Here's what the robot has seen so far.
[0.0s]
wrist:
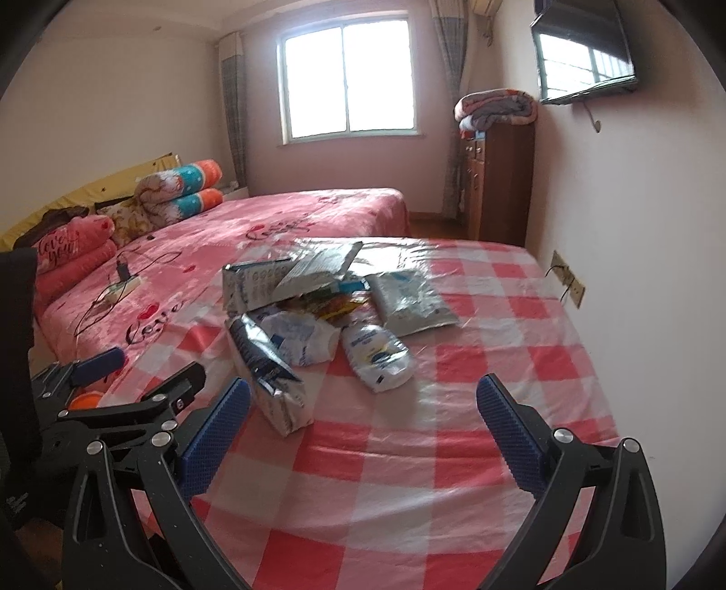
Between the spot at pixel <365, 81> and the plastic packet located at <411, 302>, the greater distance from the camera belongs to the spot at pixel <365, 81>.
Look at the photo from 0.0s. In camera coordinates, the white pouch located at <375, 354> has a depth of 278 mm.
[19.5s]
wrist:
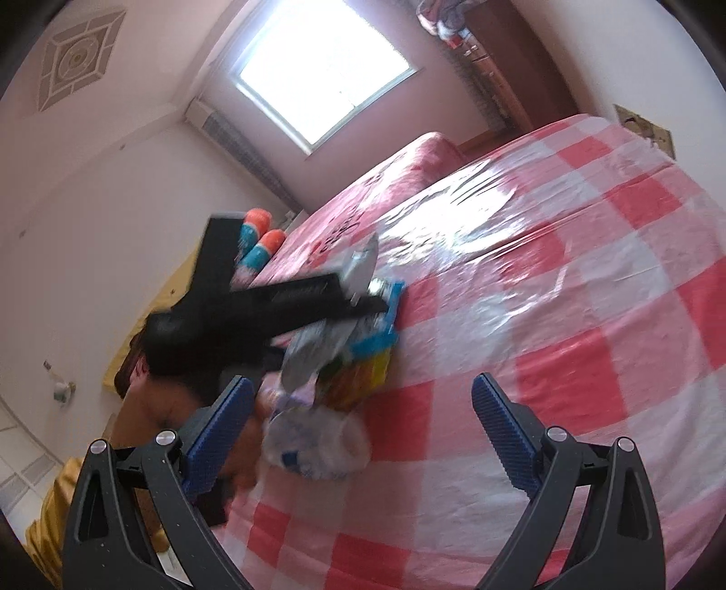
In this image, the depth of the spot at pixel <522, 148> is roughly 277 mm.
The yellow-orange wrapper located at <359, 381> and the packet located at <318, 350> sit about 35 mm from each other.
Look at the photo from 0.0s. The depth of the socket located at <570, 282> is 884 mm.
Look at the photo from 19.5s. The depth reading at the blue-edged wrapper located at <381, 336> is 194 mm.
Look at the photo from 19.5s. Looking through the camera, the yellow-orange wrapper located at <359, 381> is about 183 mm away.
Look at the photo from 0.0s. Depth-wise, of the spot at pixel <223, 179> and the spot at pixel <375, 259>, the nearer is the spot at pixel <375, 259>.
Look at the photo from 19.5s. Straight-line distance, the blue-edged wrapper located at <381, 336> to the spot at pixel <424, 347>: 34 mm.
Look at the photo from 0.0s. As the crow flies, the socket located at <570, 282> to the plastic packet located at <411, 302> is 923 mm.
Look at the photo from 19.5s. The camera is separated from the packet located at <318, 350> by 184 mm.
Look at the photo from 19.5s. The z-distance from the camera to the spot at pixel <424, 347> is 200 mm.
